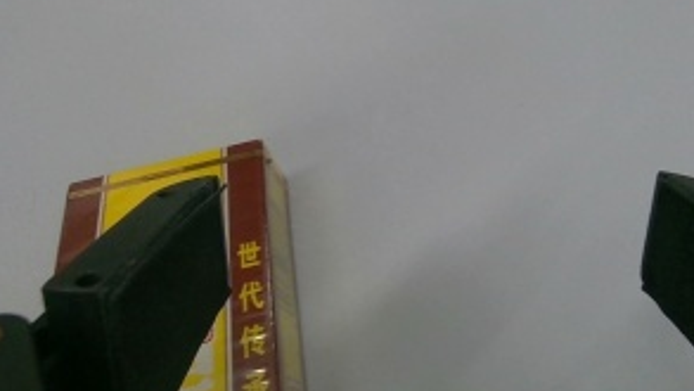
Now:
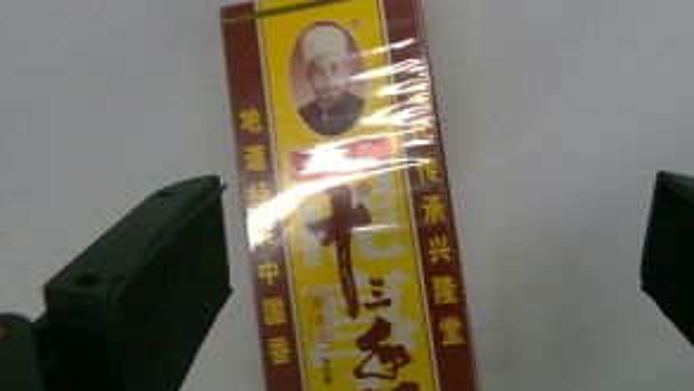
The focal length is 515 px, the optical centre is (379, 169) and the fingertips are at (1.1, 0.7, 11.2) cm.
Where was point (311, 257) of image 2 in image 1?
out of view
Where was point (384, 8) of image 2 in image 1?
[228, 172]
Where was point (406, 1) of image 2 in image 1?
[250, 165]
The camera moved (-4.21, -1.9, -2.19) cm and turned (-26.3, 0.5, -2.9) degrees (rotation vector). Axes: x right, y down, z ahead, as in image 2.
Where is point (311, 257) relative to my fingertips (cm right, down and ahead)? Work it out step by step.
Same point in image 1: out of view, so can't triangulate
Depth by eye ~ 14.1 cm
Right of the camera = (x - centre x) * depth / focal length = (311 - 379) * 14.1 / 515 = -1.9 cm
Down from the camera = (y - centre y) * depth / focal length = (257 - 169) * 14.1 / 515 = 2.4 cm
From the fingertips = (right, down, depth) - fingertips = (-1.9, 2.4, 14.1) - (1.1, 0.7, 11.2) = (-3.0, 1.7, 2.9) cm
Between the fingers? no
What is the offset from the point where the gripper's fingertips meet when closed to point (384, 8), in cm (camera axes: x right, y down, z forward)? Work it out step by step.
Same point in image 1: (228, 172)
Lens distortion: small
With the camera's turn undone = (228, 172) rotated by (26.3, -0.5, 2.9) degrees = (212, -91)
Shift in x = 212 - 384 = -172 px
Pixels from centre = 212 - 379 = -167 px
Depth = (focal length * move right - pixels from centre * move ahead) / shift = (515 * (-4.21) - (-167) * (-2.19)) / (-172) = (-2168.15 - 365.73) / (-172) = -2533.88 / (-172) = 14.7 cm
Right of the camera = (x - centre x) * depth / focal length = (384 - 379) * 14.7 / 515 = 0.1 cm
Down from the camera = (y - centre y) * depth / focal length = (8 - 169) * 14.7 / 515 = -4.6 cm
From the fingertips = (right, down, depth) - fingertips = (0.1, -4.6, 14.7) - (1.1, 0.7, 11.2) = (-1.0, -5.3, 3.5) cm
Between the fingers? no
